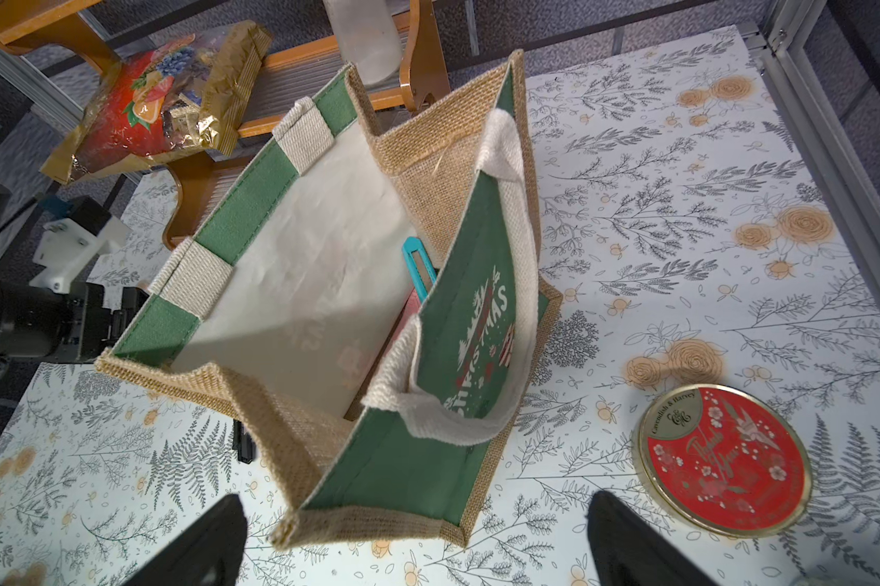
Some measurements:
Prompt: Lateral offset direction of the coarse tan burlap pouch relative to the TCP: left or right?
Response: Left.

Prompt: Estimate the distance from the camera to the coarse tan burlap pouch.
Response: 29.7 cm.

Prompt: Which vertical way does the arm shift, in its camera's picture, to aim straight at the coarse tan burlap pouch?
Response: Up.

